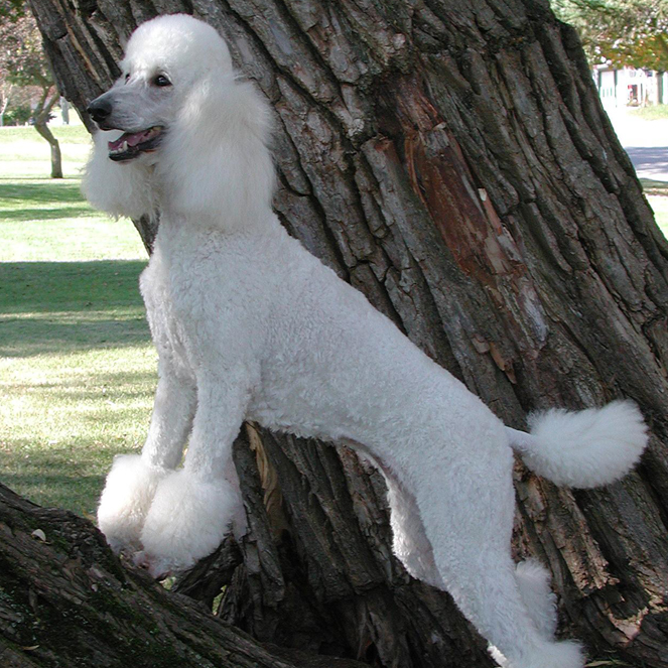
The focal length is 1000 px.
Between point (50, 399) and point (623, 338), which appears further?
point (50, 399)

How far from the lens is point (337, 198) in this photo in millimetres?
2334

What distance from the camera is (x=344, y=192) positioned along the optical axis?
2332mm

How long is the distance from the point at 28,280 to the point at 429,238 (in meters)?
10.5

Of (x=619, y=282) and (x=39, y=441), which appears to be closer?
(x=619, y=282)

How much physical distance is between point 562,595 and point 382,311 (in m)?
0.86

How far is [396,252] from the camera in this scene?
2348mm

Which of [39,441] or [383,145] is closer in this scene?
[383,145]

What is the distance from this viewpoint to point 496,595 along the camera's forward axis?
6.58ft

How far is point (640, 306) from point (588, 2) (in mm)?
15671

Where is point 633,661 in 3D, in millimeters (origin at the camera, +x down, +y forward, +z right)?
(817, 2494, 747)

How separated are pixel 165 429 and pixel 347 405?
38cm

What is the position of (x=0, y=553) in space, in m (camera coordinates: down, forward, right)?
(0.41, 1.84, -0.62)

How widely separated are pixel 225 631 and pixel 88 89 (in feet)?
4.43

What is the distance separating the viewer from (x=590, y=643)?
255 centimetres

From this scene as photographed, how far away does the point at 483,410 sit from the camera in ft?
6.76

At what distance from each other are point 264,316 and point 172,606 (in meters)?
0.64

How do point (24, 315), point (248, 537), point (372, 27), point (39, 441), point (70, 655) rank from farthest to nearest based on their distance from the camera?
point (24, 315) > point (39, 441) > point (248, 537) > point (372, 27) > point (70, 655)

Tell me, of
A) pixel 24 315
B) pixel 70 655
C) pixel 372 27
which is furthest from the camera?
pixel 24 315

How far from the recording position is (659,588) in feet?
8.07

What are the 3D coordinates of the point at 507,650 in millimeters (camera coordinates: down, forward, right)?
(640, 2018, 351)

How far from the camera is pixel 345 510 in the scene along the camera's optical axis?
2.58 meters

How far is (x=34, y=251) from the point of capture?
15.2 m
